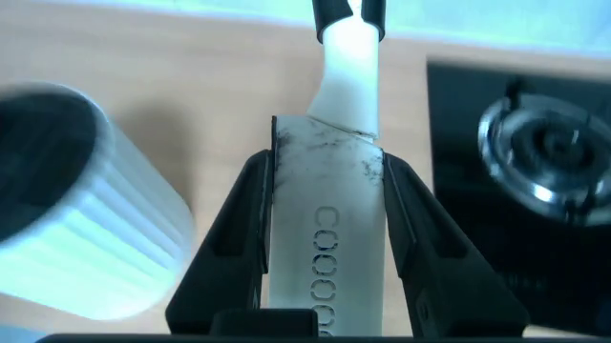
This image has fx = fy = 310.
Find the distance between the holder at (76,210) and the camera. Roughly 214mm
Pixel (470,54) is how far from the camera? Roughly 576mm
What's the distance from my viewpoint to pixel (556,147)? Roughly 446mm
